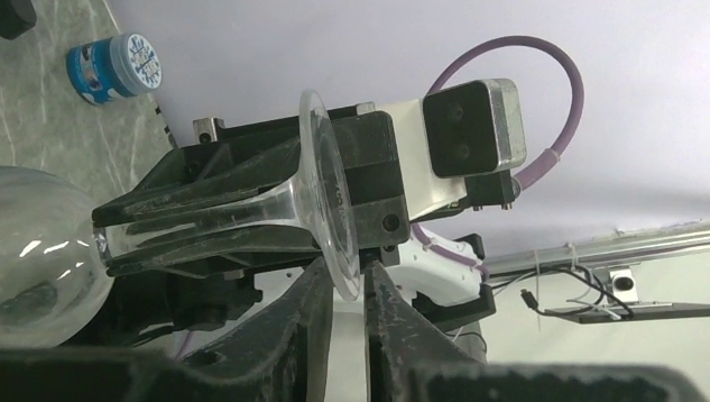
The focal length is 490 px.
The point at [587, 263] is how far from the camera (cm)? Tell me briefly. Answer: The depth is 76.3 centimetres.
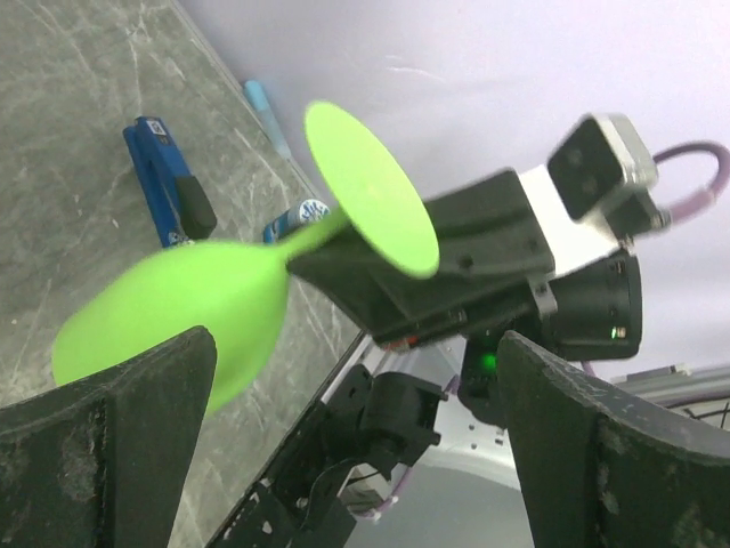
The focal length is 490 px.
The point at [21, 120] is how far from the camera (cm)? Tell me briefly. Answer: The depth is 45.3 centimetres.
